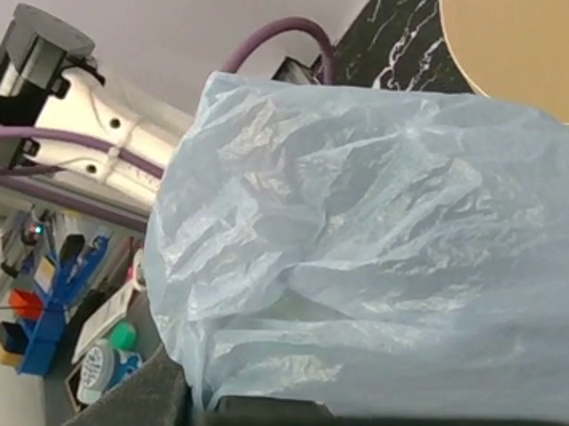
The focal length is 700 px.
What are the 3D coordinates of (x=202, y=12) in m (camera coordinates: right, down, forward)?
(-0.103, -0.249, 0.864)

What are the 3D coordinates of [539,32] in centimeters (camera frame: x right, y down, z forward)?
(14.9, -10.6, 41.8)

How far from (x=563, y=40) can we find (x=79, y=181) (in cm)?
64.3

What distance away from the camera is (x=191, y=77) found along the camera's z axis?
91.3 cm

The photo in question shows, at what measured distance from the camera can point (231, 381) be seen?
9.5cm

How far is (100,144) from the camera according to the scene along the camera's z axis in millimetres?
457

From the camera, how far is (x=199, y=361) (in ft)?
0.337

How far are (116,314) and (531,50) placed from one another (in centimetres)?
83.5

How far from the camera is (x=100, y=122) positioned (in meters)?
0.459

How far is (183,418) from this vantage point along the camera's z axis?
3.17 inches

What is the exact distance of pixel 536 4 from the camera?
16.54 inches

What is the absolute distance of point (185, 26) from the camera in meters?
0.868

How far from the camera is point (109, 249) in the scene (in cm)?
116.6

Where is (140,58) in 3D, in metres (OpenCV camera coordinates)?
(-0.183, -0.194, 0.872)
